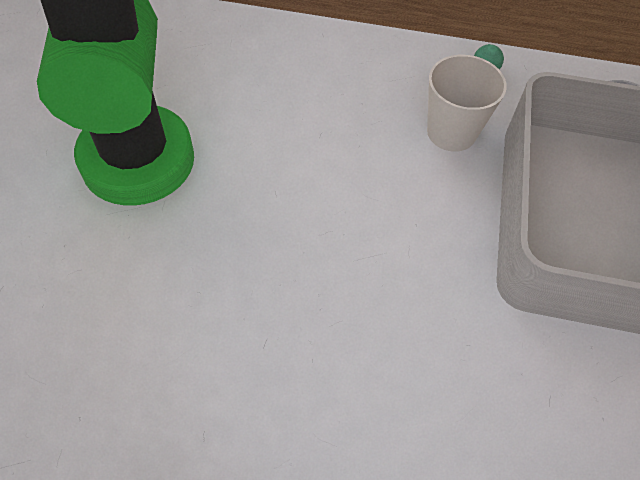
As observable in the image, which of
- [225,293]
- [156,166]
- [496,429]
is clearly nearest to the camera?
[496,429]

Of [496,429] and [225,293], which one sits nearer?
[496,429]

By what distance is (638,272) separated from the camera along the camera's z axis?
26.21 inches

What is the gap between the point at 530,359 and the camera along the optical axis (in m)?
0.612

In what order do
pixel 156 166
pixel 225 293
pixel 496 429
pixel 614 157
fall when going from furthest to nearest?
pixel 614 157 > pixel 156 166 > pixel 225 293 > pixel 496 429

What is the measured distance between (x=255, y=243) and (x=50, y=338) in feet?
0.751

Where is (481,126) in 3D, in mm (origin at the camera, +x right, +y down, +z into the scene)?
(190, -133, 715)

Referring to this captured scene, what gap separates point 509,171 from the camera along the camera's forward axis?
2.295 ft

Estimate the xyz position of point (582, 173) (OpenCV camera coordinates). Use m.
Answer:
(0.318, -0.080, 0.737)

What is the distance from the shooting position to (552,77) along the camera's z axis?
70.8 centimetres

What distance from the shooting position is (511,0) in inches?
80.12

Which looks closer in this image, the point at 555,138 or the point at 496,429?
the point at 496,429

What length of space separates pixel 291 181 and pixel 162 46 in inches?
11.53

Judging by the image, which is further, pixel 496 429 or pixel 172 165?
pixel 172 165

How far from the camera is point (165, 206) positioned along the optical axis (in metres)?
0.697

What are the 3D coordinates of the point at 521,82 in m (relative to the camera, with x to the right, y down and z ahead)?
(0.272, -0.212, 0.821)

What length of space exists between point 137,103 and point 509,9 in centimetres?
175.9

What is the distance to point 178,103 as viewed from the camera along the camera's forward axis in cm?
78.2

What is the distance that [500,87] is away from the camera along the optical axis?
70.4 cm

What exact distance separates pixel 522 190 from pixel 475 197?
10.2cm

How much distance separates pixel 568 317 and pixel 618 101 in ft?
0.903

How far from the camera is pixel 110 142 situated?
0.642 m

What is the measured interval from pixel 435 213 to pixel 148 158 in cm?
33.1
